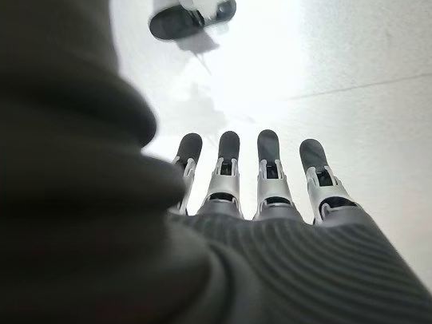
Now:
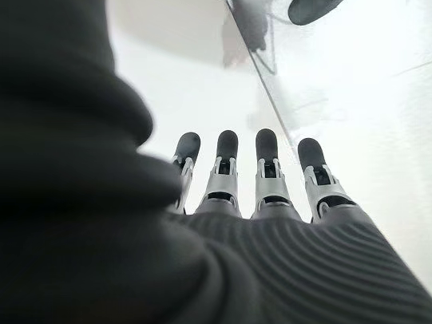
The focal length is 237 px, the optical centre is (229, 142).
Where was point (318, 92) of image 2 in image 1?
[174, 108]
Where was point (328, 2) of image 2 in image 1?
[186, 27]
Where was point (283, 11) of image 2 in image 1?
[145, 19]
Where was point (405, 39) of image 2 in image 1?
[247, 79]
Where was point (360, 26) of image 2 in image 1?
[214, 57]
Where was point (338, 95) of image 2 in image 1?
[191, 115]
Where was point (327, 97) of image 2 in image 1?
[182, 115]
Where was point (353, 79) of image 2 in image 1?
[205, 103]
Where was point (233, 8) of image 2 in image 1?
hidden
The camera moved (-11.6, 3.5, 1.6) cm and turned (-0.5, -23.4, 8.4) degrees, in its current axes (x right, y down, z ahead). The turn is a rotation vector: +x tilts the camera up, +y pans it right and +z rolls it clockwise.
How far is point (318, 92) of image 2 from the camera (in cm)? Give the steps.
Same point in image 1: (174, 108)
Lens distortion: small
Corrected for the turn = (174, 108) rotated by (0.5, 23.4, -8.4) degrees = (267, 108)
Disparity in x = 267 - 318 = -51 px
Pixels from centre = 267 - 229 = 38 px
Depth = (focal length * move right - pixels from centre * move ahead) / disparity = (237 * (-11.6) - 38 * 1.6) / (-51) = (-2749.2 - 60.8) / (-51) = -2810 / (-51) = 55.1 cm
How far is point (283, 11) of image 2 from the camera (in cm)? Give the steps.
Same point in image 1: (145, 19)
Lens distortion: small
Corrected for the turn = (145, 19) rotated by (0.5, 23.4, -8.4) degrees = (229, 31)
Disparity in x = 229 - 283 = -54 px
Pixels from centre = 229 - 229 = 0 px
Depth = (focal length * move right - pixels from centre * move ahead) / disparity = (237 * (-11.6) - 0 * 1.6) / (-54) = (-2749.2 - 0) / (-54) = -2749.2 / (-54) = 50.9 cm
